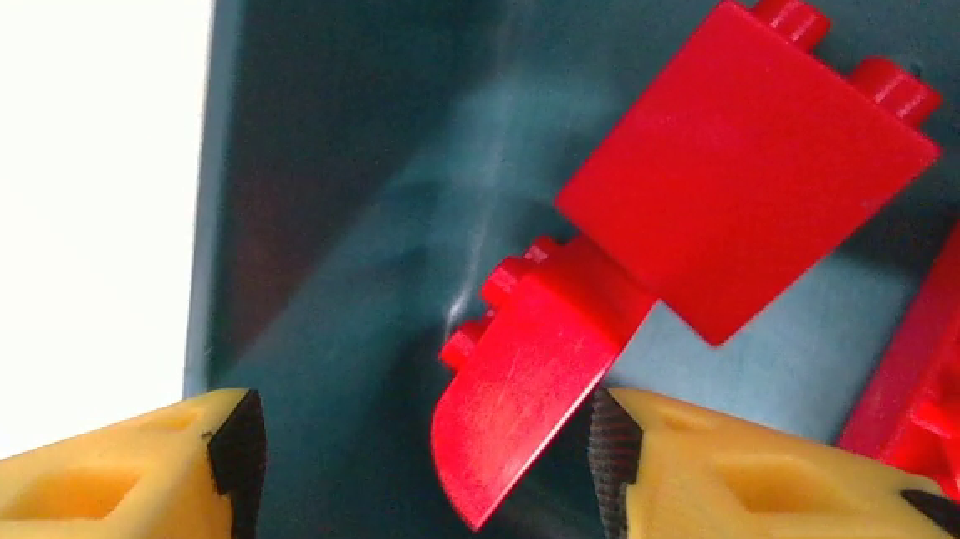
[request] Sorting detections by x ascending, would the red square studded brick at column 735, row 183 come after or before an object sitting exactly at the image centre?
[reply] after
[request] From the camera's view, which of the two is not the leftmost: the red square studded brick at column 735, row 183 or the small red round-edged plastic brick at column 534, row 392?
[reply] the red square studded brick
